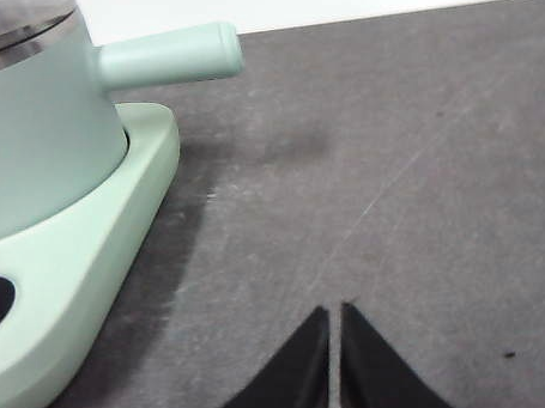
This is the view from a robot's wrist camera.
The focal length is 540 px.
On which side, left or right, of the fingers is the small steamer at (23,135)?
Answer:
Left
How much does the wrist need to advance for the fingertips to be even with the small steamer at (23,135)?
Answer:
0.157 m
